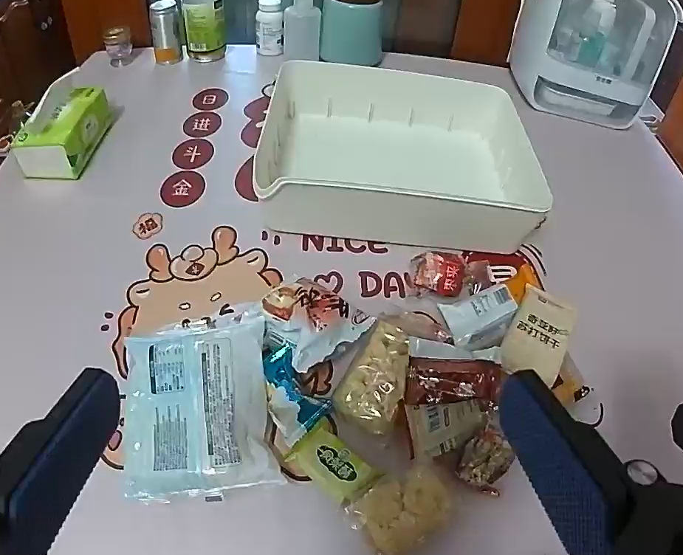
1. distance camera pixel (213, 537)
Roughly 30.2 centimetres.
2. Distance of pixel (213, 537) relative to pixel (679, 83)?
Roughly 266.9 centimetres.
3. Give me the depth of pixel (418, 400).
Roughly 34.0 centimetres.
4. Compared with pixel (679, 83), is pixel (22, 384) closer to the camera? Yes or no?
Yes.
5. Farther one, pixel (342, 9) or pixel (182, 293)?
Pixel (342, 9).
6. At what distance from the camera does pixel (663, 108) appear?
Roughly 217.6 centimetres.
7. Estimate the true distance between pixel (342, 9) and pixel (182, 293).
Roughly 50.7 centimetres.
